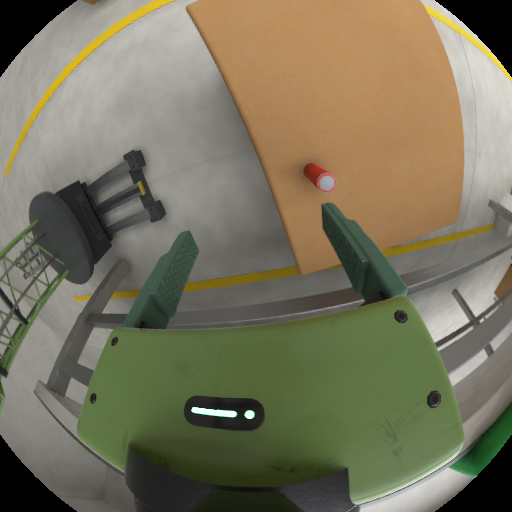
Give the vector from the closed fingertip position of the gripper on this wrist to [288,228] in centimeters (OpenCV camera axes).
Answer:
(6.0, -2.9, 19.2)

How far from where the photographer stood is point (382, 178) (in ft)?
0.875

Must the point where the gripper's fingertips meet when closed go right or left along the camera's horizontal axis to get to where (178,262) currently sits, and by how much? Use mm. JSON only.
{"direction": "left", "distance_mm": 53}

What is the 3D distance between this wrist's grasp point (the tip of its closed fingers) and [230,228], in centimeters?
63.6

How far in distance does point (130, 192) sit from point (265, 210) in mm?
567

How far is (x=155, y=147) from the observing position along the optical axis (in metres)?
0.551

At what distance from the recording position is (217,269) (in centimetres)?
89.9

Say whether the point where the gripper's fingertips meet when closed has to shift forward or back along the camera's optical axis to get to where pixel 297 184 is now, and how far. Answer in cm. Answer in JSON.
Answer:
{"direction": "forward", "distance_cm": 14.2}

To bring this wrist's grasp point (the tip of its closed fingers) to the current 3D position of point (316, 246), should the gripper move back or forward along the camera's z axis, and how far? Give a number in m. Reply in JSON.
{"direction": "forward", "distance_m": 0.214}

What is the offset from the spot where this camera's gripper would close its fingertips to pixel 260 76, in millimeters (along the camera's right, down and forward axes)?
(7, -235, 37)

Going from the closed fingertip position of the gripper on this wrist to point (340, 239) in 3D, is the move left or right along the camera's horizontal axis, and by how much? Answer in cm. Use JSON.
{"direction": "right", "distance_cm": 4.9}

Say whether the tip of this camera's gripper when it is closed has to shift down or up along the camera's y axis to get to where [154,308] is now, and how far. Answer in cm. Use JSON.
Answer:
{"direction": "down", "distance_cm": 5.1}

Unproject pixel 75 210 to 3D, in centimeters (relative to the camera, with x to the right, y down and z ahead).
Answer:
(-74.7, -18.8, 50.6)

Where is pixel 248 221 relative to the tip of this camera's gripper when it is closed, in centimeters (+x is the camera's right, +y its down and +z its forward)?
(-3.0, -11.7, 60.1)

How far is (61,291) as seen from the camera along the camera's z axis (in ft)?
3.734

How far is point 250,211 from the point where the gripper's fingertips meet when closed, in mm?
594

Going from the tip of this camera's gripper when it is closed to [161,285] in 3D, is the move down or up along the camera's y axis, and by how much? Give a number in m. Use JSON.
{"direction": "down", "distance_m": 0.039}

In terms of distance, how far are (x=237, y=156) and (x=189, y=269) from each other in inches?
22.77

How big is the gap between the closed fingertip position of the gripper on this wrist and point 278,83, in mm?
233

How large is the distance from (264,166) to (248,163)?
38.5 centimetres
